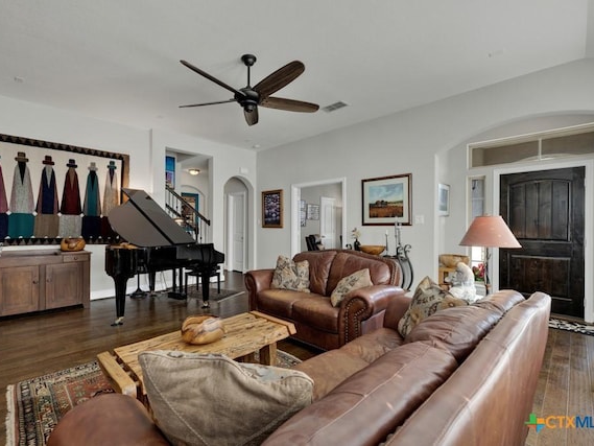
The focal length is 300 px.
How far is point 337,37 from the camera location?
2.79 m

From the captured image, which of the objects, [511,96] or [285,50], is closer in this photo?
[285,50]

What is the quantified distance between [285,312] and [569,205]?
407 cm

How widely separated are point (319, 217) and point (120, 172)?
4.76 m

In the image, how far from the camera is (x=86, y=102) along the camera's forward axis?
409cm

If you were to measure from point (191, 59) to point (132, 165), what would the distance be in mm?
2781

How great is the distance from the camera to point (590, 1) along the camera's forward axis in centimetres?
236

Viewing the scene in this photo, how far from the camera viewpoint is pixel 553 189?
4281 millimetres

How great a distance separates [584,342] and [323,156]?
14.1 feet

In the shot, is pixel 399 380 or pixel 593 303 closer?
pixel 399 380

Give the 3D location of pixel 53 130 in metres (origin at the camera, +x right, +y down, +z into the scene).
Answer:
(-3.57, -1.36, 4.29)

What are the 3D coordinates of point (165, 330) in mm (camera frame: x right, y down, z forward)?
(-1497, 1221, 3364)

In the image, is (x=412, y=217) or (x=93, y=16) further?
(x=412, y=217)

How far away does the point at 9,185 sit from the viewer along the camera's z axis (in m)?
3.97

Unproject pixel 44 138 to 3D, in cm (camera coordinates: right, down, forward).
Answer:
(-366, -122, 422)

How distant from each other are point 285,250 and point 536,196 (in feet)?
13.8

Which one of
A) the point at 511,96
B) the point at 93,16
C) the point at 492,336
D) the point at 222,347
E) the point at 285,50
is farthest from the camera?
the point at 511,96

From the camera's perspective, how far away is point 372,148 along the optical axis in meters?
5.00

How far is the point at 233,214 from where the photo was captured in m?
8.04

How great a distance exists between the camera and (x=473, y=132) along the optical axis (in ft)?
13.1

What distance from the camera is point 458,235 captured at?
209 inches

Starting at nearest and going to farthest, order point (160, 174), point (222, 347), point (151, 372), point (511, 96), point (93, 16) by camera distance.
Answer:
point (151, 372)
point (222, 347)
point (93, 16)
point (511, 96)
point (160, 174)

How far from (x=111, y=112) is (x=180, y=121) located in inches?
38.7
